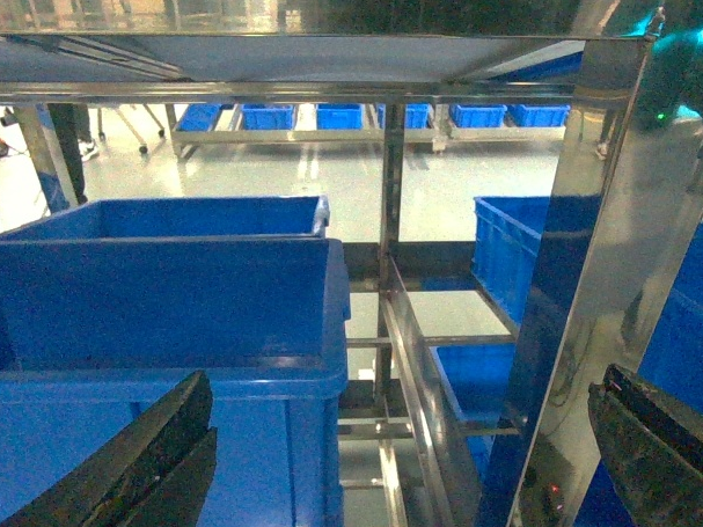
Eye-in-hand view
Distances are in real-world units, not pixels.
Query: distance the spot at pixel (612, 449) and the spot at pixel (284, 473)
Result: Estimated: 11.3 inches.
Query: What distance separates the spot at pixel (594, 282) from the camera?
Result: The spot at pixel (594, 282) sits about 6.7 inches away.
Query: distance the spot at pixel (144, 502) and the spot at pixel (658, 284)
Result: Estimated: 6.8 inches.
